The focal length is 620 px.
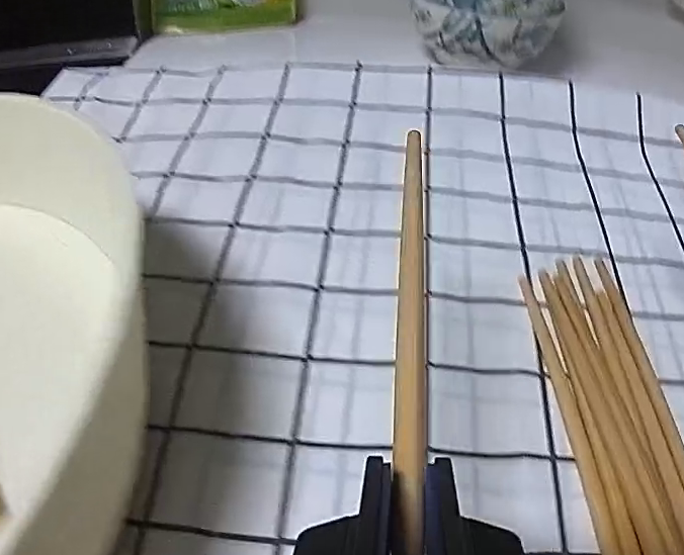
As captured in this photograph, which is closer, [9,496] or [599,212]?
[9,496]

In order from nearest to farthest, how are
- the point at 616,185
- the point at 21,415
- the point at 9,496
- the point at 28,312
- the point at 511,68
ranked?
the point at 9,496
the point at 21,415
the point at 28,312
the point at 616,185
the point at 511,68

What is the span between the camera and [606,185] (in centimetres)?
33.2

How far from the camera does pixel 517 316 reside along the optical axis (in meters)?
0.26

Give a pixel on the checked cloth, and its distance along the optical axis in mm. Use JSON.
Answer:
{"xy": [255, 270], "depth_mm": 278}

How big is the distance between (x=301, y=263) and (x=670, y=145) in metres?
0.26

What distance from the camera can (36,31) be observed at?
0.47 m

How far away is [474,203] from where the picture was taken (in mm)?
314

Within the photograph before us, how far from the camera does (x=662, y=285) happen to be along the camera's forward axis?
0.895ft

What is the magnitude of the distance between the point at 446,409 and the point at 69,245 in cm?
17.3

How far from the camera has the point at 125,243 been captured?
0.17m

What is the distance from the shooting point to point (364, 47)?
1.544 ft

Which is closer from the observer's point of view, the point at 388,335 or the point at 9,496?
the point at 9,496

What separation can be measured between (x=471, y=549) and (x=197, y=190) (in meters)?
0.27

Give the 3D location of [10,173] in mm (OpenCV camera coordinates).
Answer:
(-160, -52, 265)

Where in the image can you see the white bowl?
[105,270]

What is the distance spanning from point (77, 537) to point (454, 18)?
37.6 centimetres

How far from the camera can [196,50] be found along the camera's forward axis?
0.47 metres

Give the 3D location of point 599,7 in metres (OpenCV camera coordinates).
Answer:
(0.223, -0.247, 0.483)

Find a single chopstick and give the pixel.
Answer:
(408,290)
